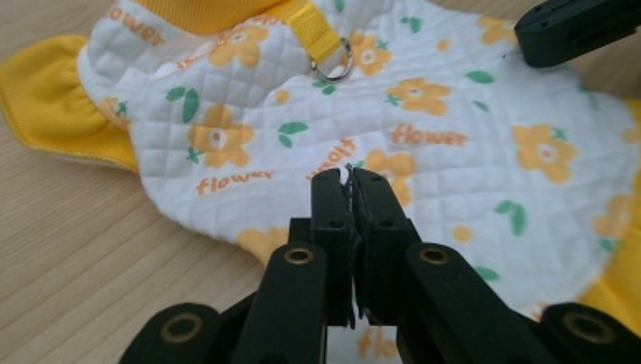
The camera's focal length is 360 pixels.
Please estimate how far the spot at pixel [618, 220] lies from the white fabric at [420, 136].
3.3 inches

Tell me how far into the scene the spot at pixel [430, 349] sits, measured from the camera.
2.5 inches

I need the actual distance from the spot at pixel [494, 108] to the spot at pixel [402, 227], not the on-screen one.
5.1 inches

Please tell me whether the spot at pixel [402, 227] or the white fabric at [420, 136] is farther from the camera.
the white fabric at [420, 136]

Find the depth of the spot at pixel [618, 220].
5.7 inches

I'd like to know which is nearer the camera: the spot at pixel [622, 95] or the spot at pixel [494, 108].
the spot at pixel [494, 108]

